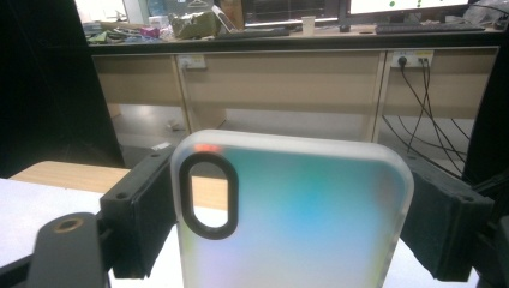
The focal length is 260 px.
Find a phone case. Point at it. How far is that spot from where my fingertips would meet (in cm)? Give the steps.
Where the fingertips would meet: pixel (275, 159), depth ≈ 11.2 cm
Phone case: pixel (294, 216), depth ≈ 8.0 cm
Forward = object depth − fingertip depth = 8.0 − 11.2 = -3.2 cm
Right of the fingertips ≈ 0.4 cm
Down from the fingertips ≈ 1.6 cm
Straight-line distance = √(forward² + right² + down²) = √((-3.2)² + 0.4² + 1.6²) = 3.6 cm
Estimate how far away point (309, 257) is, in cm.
8.5
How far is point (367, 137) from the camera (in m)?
1.592
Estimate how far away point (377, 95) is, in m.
1.412
